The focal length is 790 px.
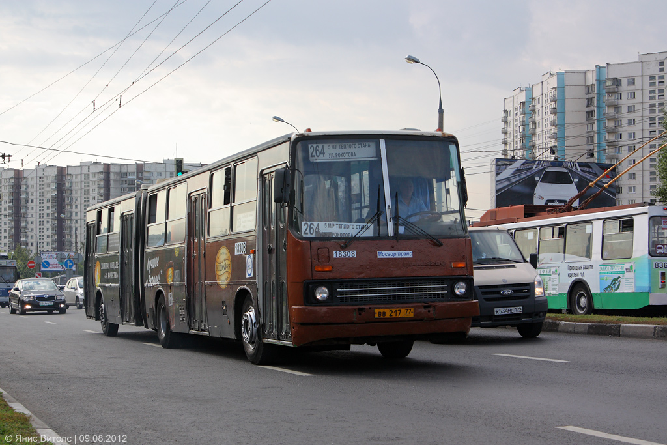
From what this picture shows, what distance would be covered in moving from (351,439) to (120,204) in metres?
14.1

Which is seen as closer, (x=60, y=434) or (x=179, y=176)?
(x=60, y=434)

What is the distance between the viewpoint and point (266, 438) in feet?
20.0

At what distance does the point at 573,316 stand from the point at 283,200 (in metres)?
10.6

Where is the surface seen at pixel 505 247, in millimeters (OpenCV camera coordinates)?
(3427, 505, 15641)

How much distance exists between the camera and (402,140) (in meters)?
10.1

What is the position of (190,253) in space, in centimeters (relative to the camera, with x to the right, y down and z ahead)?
(-252, 55, 1387)

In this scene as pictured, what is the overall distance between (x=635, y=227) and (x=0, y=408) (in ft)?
52.2

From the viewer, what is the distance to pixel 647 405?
283 inches

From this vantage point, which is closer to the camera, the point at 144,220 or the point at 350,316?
the point at 350,316

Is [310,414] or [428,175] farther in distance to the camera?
[428,175]

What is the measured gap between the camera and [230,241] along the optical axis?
11953 mm

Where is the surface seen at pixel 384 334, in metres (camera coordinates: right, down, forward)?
(0.63, 1.37, 9.62)

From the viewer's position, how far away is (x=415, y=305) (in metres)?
9.66

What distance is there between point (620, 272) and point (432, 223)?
11.3 m

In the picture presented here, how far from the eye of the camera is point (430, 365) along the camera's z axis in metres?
10.8

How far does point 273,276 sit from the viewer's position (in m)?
10.3

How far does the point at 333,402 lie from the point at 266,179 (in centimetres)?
403

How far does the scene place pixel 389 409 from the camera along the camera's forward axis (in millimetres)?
7172

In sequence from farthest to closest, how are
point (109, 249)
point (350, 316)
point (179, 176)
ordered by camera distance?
point (109, 249) > point (179, 176) > point (350, 316)

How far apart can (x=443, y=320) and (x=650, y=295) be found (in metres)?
10.6

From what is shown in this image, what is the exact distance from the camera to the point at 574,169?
45.5 m

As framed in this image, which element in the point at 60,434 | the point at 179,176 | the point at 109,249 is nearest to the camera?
the point at 60,434
